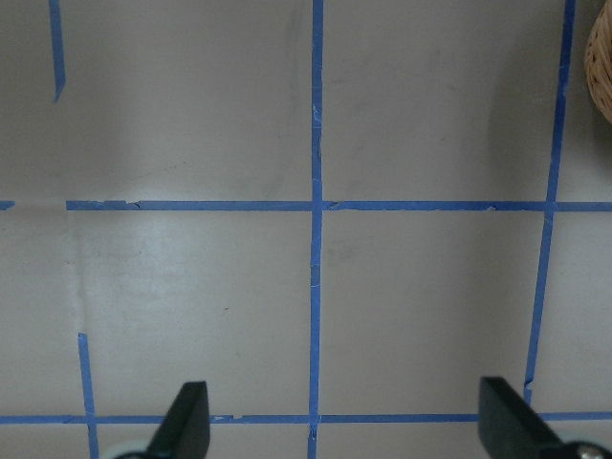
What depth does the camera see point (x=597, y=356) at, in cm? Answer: It's roughly 48.6 centimetres from the lens.
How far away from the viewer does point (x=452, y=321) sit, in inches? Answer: 18.7 inches, roughly.
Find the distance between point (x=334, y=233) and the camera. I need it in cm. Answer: Looks like 45.2 centimetres.
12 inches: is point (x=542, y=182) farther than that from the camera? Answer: Yes.
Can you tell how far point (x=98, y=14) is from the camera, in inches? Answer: Point (x=98, y=14) sits about 16.0 inches away.
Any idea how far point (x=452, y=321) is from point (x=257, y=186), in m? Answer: I'd say 0.250 metres.
